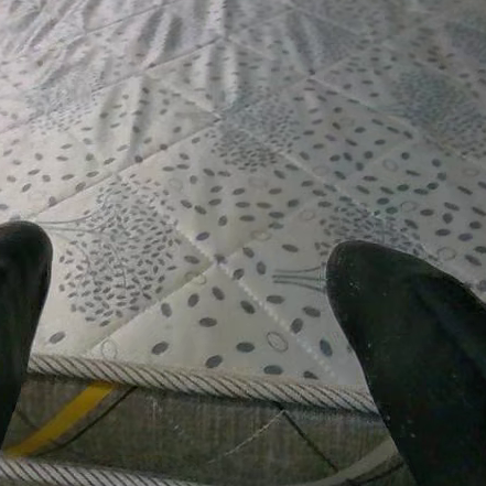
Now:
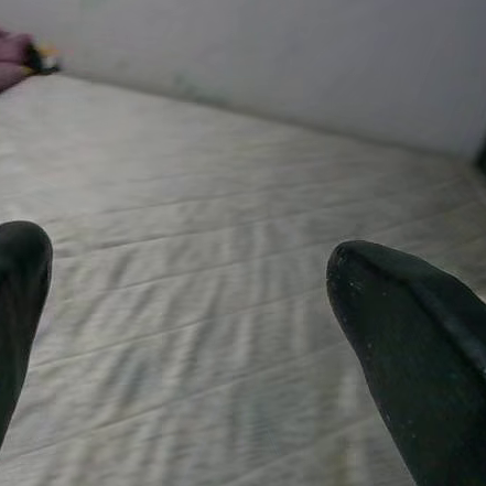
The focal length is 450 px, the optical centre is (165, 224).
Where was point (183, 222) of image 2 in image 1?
out of view
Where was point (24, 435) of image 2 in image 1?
[67, 88]
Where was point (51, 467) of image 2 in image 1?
[108, 101]
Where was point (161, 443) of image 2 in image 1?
[223, 64]
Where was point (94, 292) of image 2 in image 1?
out of view
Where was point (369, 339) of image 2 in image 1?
on the gripper
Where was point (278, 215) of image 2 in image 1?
out of view
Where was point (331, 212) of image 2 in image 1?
out of view
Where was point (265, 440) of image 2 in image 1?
[336, 42]
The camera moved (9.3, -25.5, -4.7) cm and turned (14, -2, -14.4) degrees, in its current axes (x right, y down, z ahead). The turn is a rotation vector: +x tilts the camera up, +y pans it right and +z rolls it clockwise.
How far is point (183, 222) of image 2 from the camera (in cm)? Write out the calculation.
Match in image 1: out of view, so can't triangulate
Estimated depth: about 82.2 cm
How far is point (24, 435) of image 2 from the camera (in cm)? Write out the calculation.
Match in image 1: (67, 88)
Lens distortion: small
Corrected for the turn = (67, 88) rotated by (-14, 2, 14.4) degrees = (109, 184)
Shift in y = 184 - 435 = -251 px
Pixels from centre = 184 - 224 = -40 px
Depth = (focal length * move down - pixels from centre * move ahead) / shift = (450 * (-25.5) - (-40) * (-4.7)) / (-251) = (-11475 - 188) / (-251) = -11663 / (-251) = 46.5 cm
